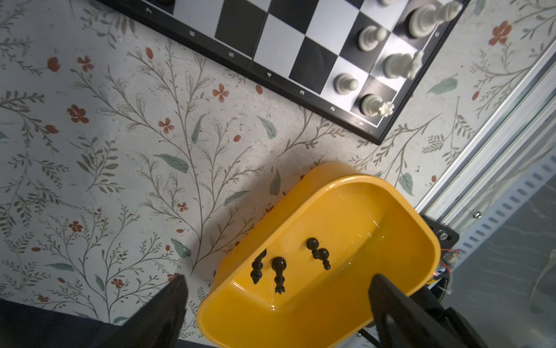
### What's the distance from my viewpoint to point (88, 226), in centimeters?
Approximately 23.0 cm

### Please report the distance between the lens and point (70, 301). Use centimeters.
Approximately 27.4 cm

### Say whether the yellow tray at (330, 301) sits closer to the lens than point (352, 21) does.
No

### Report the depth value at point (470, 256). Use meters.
Approximately 0.285 m

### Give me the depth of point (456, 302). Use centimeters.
Approximately 32.5 cm

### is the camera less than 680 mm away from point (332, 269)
Yes

